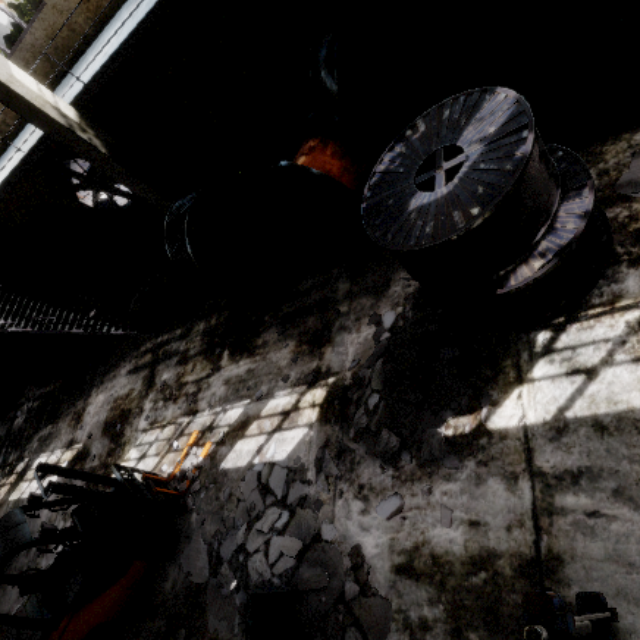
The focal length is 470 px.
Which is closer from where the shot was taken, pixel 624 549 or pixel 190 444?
pixel 624 549

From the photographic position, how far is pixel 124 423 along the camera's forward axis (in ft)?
37.9

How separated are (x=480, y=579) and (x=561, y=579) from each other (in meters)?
0.82

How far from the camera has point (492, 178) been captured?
4607 millimetres

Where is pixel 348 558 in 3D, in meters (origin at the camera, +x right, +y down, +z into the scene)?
(0.37, 3.06, 5.74)

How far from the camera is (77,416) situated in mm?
13634

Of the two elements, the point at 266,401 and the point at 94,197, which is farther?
the point at 94,197

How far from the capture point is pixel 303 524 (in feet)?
21.3

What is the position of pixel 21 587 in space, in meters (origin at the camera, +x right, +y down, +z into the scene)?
(-4.77, 4.34, 7.66)

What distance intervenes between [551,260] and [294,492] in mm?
4746

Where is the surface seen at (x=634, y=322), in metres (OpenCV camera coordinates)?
(3.36, 0.03, 4.73)

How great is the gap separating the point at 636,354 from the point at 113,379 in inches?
483

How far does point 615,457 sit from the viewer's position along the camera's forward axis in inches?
168

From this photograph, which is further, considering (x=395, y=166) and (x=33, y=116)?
(x=33, y=116)

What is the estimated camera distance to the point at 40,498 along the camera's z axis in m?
7.99

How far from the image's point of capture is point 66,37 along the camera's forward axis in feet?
36.1

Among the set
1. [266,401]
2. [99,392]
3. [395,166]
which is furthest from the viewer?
[99,392]

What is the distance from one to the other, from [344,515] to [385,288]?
353 cm

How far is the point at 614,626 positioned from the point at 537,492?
4.26 feet

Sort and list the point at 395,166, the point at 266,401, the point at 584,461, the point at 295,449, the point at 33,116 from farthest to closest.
1. the point at 33,116
2. the point at 266,401
3. the point at 295,449
4. the point at 395,166
5. the point at 584,461

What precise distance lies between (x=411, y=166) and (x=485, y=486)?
148 inches

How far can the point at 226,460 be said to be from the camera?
27.2 ft

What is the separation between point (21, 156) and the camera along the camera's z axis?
35.6ft
